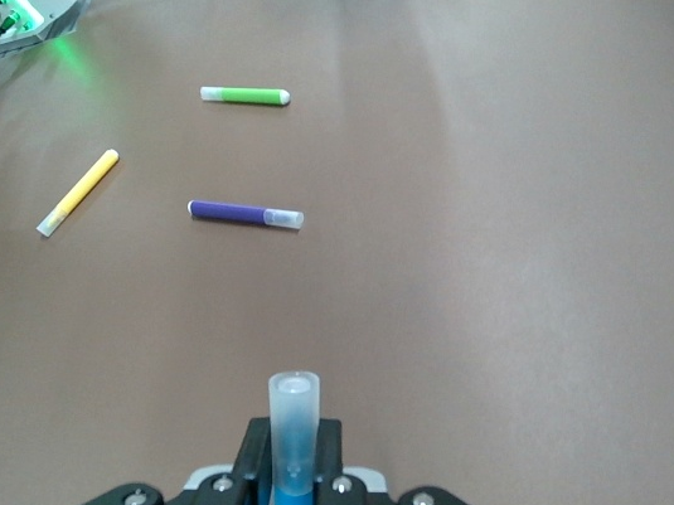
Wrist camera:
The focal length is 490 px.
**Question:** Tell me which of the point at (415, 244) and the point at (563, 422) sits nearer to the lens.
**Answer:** The point at (563, 422).

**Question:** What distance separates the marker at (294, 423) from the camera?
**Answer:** 6 inches.

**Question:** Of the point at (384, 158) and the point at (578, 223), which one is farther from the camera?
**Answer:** The point at (384, 158).

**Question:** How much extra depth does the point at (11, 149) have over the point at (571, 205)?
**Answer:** 13 inches.

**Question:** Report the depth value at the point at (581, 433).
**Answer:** 11 inches.

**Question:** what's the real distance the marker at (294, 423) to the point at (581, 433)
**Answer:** 9 inches.

